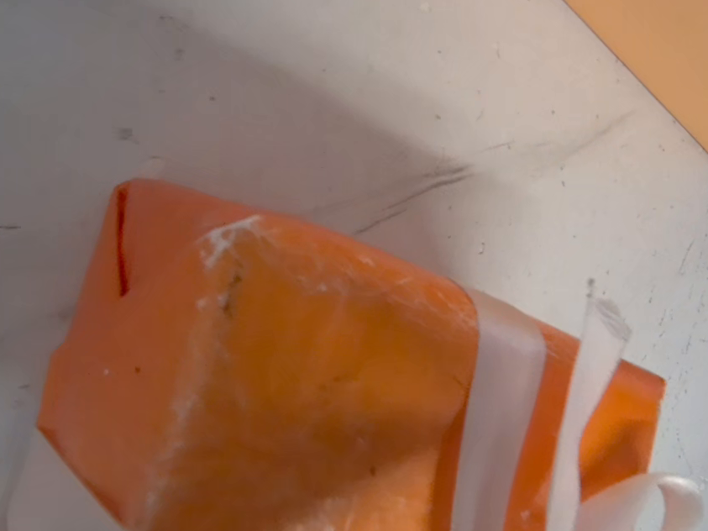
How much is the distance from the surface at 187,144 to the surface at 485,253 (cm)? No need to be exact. 12 cm.
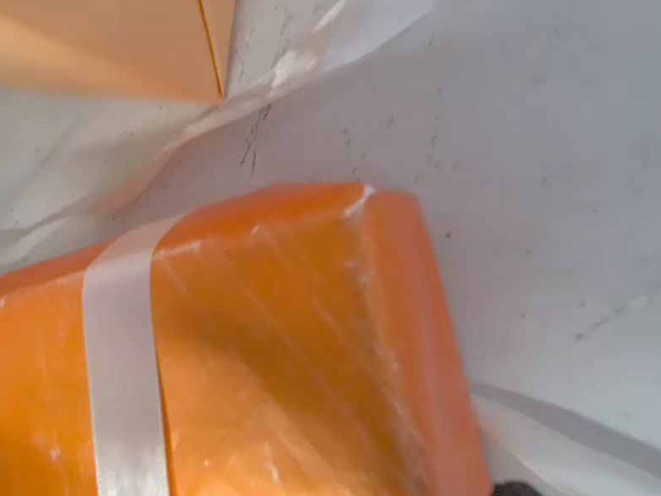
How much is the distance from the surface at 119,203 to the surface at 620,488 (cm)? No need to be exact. 19 cm.
